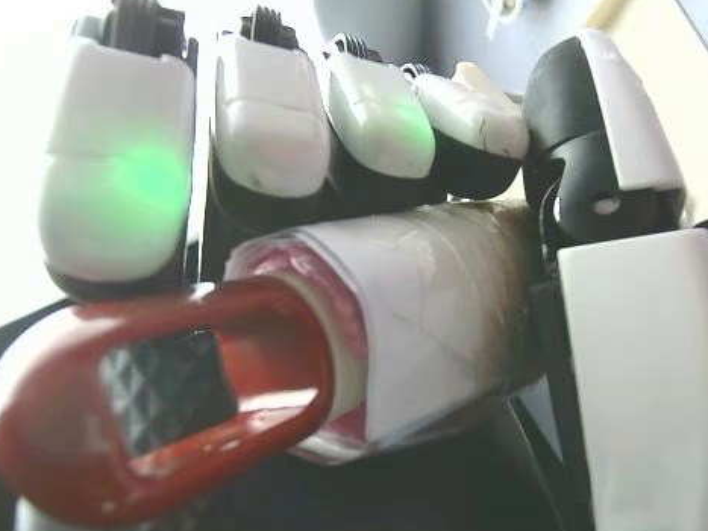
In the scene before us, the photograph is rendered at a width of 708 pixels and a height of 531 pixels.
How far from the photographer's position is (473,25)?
1.141 feet

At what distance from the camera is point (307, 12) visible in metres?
0.35

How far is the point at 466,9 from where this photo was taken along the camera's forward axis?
0.35 m

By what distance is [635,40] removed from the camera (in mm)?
228

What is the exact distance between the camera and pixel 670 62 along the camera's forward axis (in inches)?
8.45

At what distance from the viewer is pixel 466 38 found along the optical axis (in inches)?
14.44

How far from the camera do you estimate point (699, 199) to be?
0.23 m

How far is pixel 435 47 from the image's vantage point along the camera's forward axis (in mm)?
414
